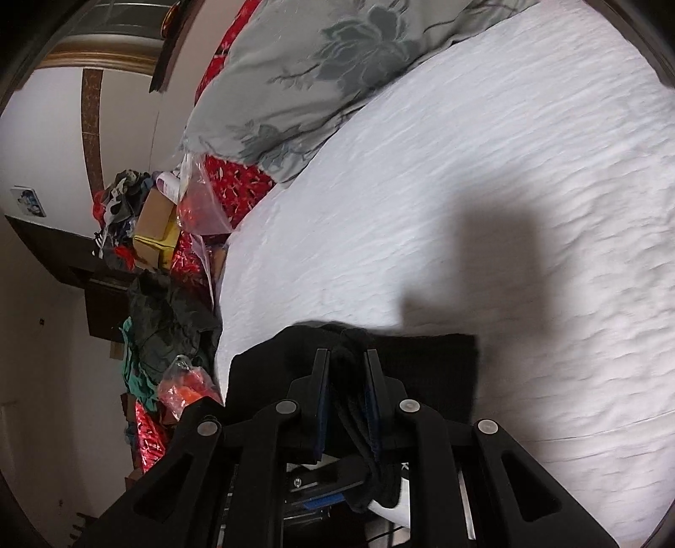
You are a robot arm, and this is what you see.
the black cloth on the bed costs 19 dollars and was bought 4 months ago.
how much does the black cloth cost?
19 dollars
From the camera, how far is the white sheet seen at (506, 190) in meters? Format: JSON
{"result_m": 0.16}
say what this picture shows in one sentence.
a black gripper is over a bed with a white sheet, with a piece of black cloth by its fingers and a pile of clutter off to the side.
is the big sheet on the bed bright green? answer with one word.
no
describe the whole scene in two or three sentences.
a black gripper reaches over a bed covered in a white, textured sheet, with dark fabric lying near its fingers. a grey pillow or quilt with a floral pattern is at the top of the bed. off to the left there's a messy pile of bags, clothes and red patterned fabric near a pale wall.
